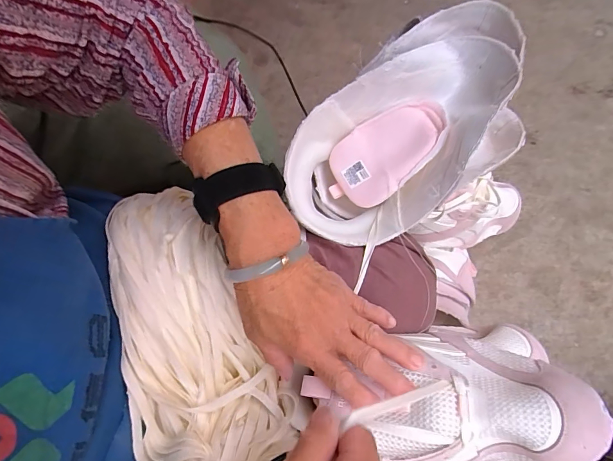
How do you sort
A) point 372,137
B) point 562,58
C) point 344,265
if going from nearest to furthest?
1. point 344,265
2. point 372,137
3. point 562,58

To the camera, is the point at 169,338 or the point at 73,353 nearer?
the point at 73,353

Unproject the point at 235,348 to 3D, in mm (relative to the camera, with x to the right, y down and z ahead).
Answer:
(-64, 107, 333)

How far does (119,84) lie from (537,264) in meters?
0.76

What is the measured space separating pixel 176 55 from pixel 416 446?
328 mm

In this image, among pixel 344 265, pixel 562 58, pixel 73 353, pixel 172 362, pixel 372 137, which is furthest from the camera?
pixel 562 58

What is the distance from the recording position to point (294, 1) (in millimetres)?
1130

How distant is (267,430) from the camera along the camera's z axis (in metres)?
0.30

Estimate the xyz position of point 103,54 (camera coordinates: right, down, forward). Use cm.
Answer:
(-13.2, -11.3, 25.1)

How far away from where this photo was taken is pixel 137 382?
292 mm

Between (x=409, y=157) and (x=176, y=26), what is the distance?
239 mm

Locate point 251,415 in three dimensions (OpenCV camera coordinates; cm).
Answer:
(-4.8, 15.9, 31.5)

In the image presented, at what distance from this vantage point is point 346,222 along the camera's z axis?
0.41m

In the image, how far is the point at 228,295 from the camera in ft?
1.07

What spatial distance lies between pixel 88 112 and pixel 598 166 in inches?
37.38

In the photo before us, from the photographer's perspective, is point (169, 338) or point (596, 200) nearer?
point (169, 338)

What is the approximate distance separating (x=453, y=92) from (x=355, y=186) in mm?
133

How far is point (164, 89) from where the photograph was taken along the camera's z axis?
0.859 ft

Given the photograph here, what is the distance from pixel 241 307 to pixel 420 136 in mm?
249

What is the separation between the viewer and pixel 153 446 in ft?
0.95

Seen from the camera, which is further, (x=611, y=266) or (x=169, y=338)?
(x=611, y=266)

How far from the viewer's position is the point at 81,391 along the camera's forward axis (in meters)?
0.24

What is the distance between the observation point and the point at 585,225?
756mm
